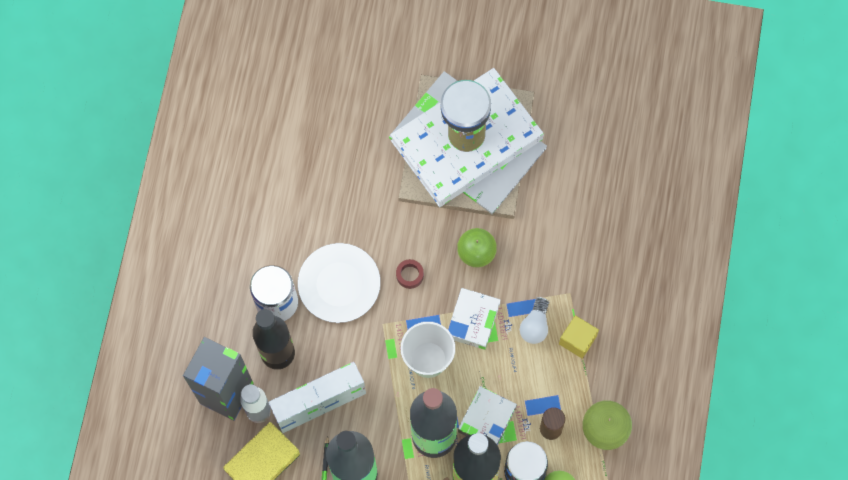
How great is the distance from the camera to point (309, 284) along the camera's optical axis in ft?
10.320

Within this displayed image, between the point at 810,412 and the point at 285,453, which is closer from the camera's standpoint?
the point at 285,453

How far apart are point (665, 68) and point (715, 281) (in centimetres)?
41.0

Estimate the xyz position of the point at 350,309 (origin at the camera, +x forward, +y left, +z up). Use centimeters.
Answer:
(313.1, 12.8, -12.1)

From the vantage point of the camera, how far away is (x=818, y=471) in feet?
12.213

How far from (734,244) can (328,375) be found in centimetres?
121.1

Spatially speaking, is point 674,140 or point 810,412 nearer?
point 674,140

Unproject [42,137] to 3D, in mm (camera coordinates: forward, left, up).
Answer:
(3967, 841, 226)

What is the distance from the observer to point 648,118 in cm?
324.2

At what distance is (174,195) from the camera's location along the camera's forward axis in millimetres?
3209

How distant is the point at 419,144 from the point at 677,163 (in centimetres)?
46.4

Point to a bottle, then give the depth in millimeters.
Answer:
(433, 423), 2854 millimeters

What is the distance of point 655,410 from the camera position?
3081 millimetres

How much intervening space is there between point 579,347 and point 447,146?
1.396 feet

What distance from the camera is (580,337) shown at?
10.071 ft

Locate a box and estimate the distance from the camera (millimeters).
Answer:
(217, 378), 2888 millimeters

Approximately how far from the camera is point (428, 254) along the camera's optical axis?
3.170 m

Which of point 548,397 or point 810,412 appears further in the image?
point 810,412

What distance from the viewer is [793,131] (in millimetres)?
3949
